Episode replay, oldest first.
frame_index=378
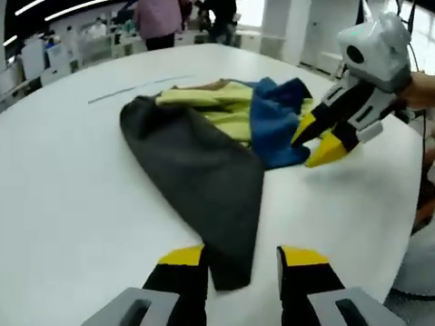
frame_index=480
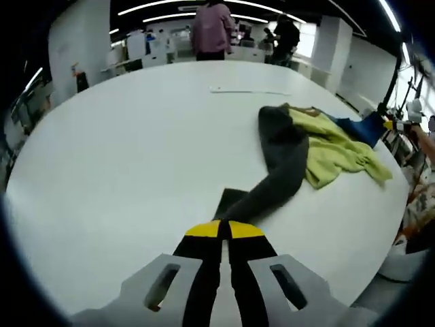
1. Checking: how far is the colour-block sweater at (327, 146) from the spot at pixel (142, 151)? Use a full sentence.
Measured point to point, the colour-block sweater at (327, 146) and the spot at pixel (142, 151) are 36.8 cm apart.
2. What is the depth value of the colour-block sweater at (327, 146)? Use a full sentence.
From the viewpoint of this photo, the colour-block sweater at (327, 146) is 25.1 cm away.
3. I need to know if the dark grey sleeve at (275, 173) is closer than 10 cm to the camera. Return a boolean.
False
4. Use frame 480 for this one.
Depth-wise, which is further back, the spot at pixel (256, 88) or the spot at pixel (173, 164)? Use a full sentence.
Of the spot at pixel (256, 88) and the spot at pixel (173, 164), the camera is farther from the spot at pixel (256, 88).
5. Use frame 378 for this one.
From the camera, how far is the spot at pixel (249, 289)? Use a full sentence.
The distance from the camera to the spot at pixel (249, 289) is 11.8 cm.
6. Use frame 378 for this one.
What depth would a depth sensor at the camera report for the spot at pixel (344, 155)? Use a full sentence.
From the lens, the spot at pixel (344, 155) is about 17.9 cm away.
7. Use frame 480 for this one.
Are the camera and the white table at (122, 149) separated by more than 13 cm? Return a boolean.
True
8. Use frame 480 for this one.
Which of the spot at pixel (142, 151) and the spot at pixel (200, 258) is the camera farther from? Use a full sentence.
Looking at the spot at pixel (142, 151) and the spot at pixel (200, 258), the one further back is the spot at pixel (142, 151).
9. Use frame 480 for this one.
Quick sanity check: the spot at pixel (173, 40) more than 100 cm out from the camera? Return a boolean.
True
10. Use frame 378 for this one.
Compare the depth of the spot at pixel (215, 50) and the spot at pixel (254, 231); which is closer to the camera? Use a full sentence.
Of the two, the spot at pixel (215, 50) and the spot at pixel (254, 231), the one nearest the camera is the spot at pixel (254, 231).
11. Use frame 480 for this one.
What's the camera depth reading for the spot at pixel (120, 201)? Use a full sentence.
The spot at pixel (120, 201) lies at roughly 16.3 cm from the camera.
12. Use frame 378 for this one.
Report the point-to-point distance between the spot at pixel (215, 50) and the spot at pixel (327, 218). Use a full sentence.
Measured point to point, the spot at pixel (215, 50) and the spot at pixel (327, 218) are 91.2 cm apart.
